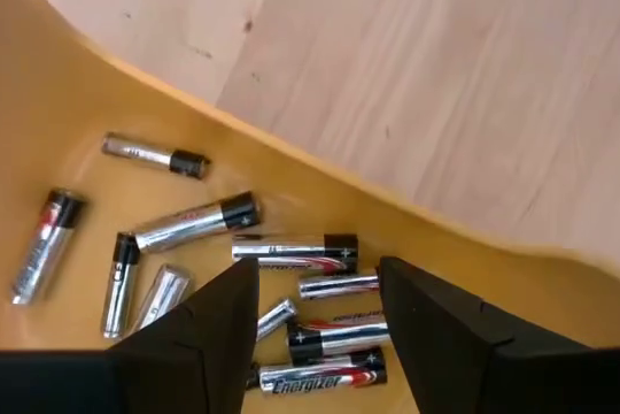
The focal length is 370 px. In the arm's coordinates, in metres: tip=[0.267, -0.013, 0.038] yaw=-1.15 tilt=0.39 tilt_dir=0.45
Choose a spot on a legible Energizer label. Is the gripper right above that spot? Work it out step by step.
Legible Energizer label: pixel (318, 382)
Where the gripper would land: (317, 263)
Error right in the picture ≈ 0.000 m
Error up in the picture ≈ -0.048 m
Picture right, in the arm's axes = (cos(yaw), sin(yaw)) = (cos(-1.15), sin(-1.15)) = (0.408, -0.913)
Picture up, in the arm's axes = (-sin(yaw), cos(yaw)) = (0.913, 0.408)
Move = error right × picture right + error up × picture up = 0.000 × (0.408, -0.913) + (-0.048) × (0.913, 0.408) = (-0.044, -0.020) m
New position = tip + move = (0.267, -0.013) + (-0.044, -0.020) = (0.223, -0.033) m
Length of the move = √((-0.044)² + (-0.020)²) = 0.048 m
Lined up (within 0.02 m)? 0.048 ≥ 0.02, so no
